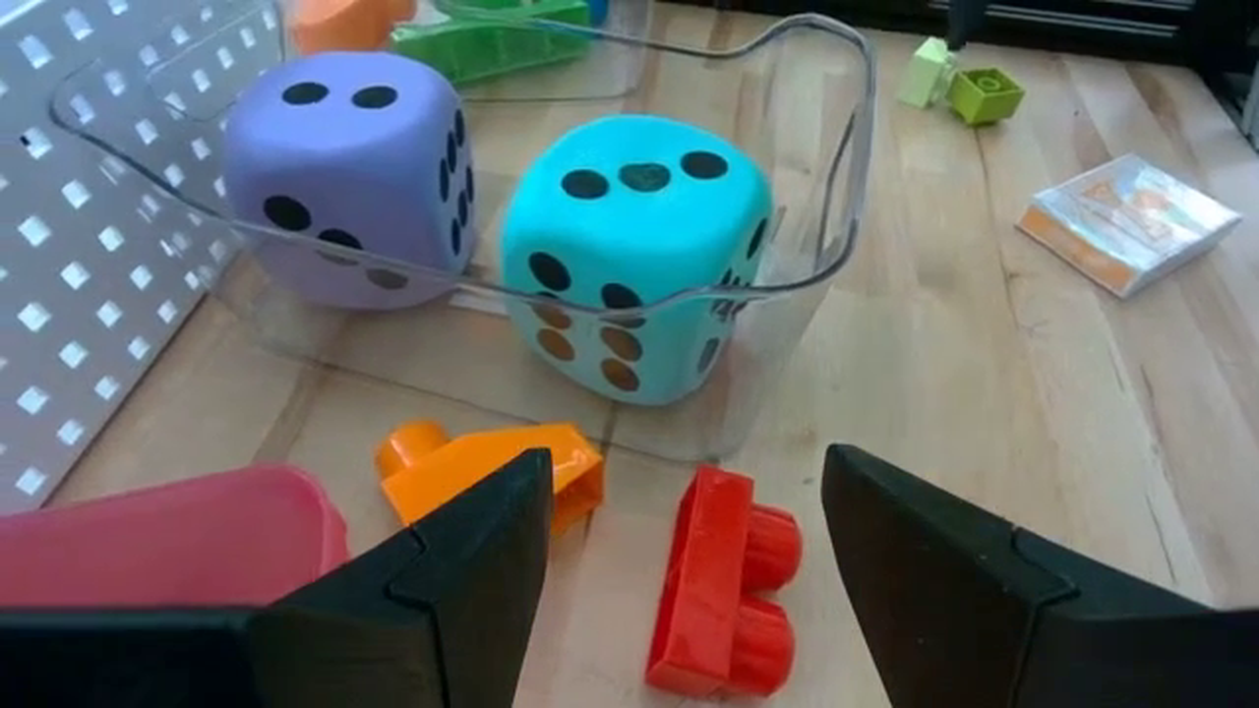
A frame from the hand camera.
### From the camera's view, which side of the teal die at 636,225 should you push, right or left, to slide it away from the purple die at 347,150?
Left.

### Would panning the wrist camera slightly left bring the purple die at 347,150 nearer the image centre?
Yes.

